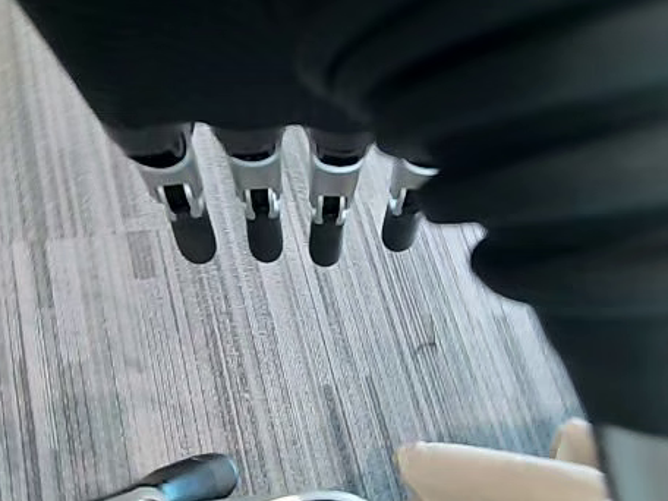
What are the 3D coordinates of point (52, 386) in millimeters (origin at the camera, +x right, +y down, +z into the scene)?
(-333, 159, 489)

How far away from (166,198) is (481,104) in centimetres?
10.9

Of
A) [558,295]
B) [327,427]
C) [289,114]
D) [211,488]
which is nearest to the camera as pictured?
[558,295]

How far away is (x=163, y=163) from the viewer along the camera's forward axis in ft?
0.407

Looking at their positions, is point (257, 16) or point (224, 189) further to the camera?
point (224, 189)

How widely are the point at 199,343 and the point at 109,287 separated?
0.444ft

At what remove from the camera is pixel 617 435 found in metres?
0.069

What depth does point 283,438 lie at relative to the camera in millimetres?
559

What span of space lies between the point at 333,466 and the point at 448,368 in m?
0.239

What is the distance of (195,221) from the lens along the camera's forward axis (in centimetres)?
15.4

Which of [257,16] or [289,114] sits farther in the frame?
[289,114]

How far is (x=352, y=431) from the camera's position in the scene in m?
0.595

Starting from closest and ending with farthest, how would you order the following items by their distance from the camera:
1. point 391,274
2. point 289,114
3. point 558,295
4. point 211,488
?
point 558,295 → point 289,114 → point 211,488 → point 391,274

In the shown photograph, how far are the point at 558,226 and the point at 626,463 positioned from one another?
40mm

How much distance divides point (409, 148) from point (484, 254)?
20 mm

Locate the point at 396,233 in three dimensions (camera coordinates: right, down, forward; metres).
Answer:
(0.025, -0.006, 0.183)

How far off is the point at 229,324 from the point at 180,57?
21.28 inches

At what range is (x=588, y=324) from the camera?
62 millimetres

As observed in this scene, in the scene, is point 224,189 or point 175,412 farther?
point 224,189

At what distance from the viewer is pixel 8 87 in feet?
1.952

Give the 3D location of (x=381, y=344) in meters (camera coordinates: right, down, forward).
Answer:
(0.071, 0.143, 0.659)

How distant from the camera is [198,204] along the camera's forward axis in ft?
0.484

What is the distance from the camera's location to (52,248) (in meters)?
0.543
